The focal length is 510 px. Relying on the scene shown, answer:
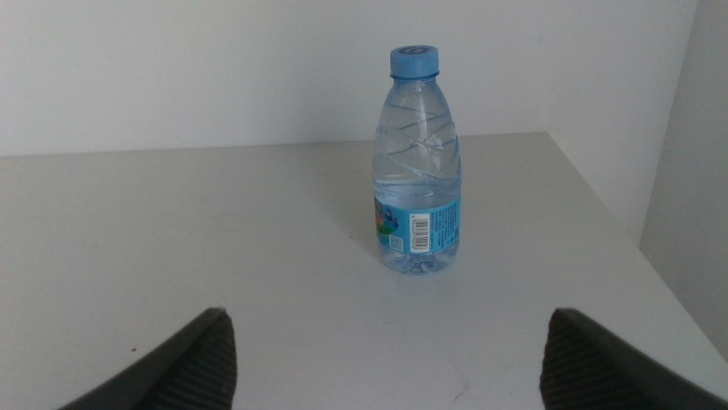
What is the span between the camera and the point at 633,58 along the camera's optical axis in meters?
0.577

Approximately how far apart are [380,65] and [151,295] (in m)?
0.353

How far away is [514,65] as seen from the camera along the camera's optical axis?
23.16 inches

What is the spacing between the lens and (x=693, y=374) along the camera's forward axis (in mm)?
297

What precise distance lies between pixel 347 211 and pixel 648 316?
0.871ft

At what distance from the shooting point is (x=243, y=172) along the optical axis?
58.9 cm

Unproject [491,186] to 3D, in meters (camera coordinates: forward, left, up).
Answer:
(0.525, -0.131, 0.019)

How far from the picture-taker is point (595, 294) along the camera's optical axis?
0.366 meters

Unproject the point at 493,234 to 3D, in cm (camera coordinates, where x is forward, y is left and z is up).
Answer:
(44.6, -11.2, -2.6)

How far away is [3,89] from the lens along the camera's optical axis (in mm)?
614

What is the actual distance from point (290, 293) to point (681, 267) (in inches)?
18.61

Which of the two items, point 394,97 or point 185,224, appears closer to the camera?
point 394,97

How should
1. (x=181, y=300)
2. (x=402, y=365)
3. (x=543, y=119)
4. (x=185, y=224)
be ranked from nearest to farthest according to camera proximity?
(x=402, y=365)
(x=181, y=300)
(x=185, y=224)
(x=543, y=119)

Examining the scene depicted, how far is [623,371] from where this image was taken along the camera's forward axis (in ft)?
0.283

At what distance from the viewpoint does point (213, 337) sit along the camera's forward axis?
0.102 meters

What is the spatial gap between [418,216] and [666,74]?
0.404 meters

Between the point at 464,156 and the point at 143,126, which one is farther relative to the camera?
the point at 143,126

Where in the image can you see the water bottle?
(418,171)
